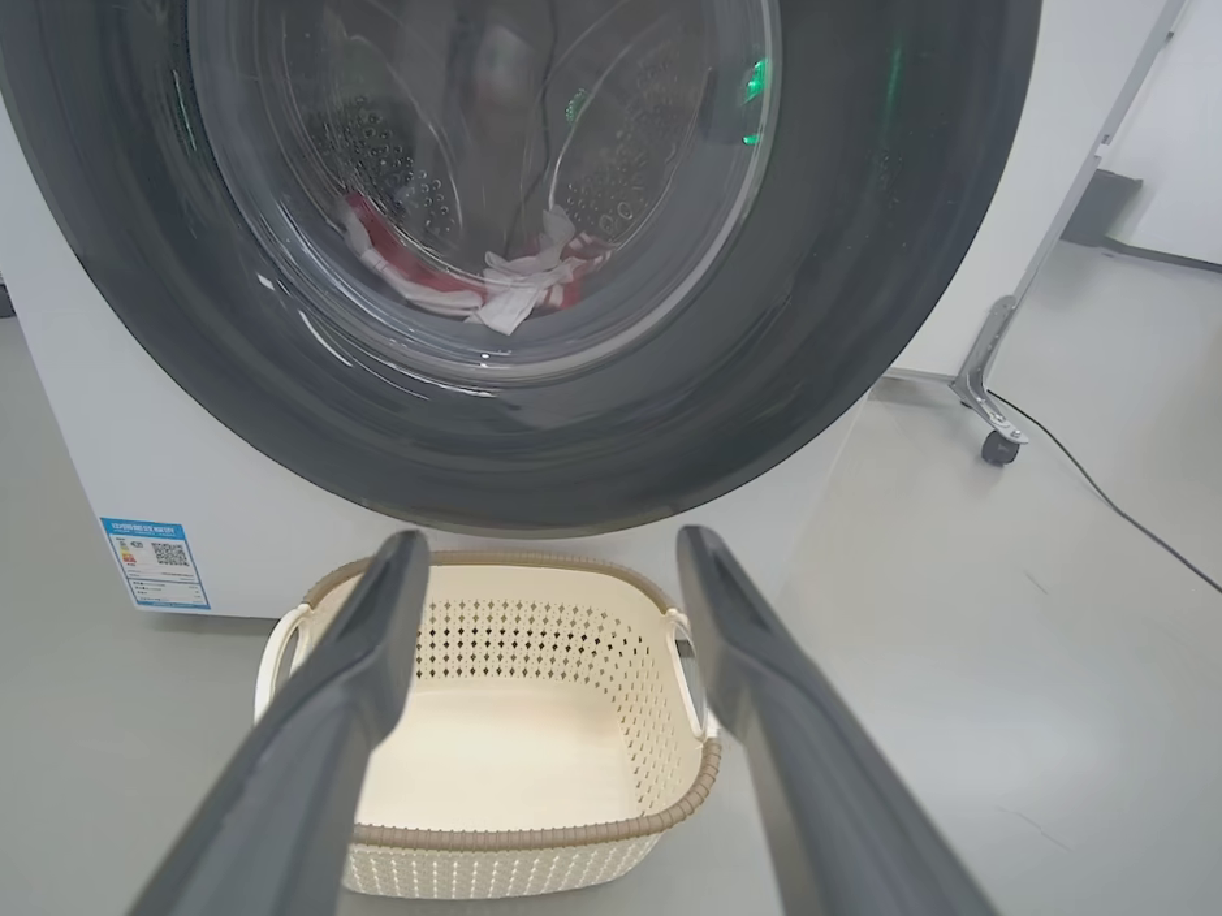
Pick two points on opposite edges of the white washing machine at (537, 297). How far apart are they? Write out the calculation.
True span: about 49.6 cm
Edge pixels: (12, 297), (937, 297)
Span in pixels = 937 - 12 = 925 px
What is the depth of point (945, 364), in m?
1.018
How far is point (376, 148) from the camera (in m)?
0.384
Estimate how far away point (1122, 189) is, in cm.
218.6
